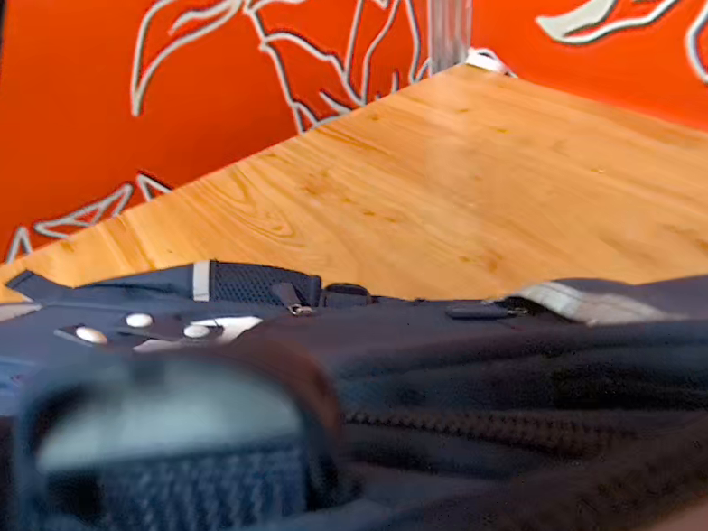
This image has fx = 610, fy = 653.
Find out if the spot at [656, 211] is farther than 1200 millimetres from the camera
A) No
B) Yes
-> A) No
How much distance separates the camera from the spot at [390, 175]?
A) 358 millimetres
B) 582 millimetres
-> B) 582 millimetres
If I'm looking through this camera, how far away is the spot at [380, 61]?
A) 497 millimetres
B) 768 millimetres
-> B) 768 millimetres
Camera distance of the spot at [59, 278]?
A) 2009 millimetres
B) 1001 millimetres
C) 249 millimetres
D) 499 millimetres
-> D) 499 millimetres
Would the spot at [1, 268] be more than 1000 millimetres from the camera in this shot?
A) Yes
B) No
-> B) No
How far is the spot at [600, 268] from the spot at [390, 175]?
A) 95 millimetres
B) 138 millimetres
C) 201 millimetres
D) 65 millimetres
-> C) 201 millimetres
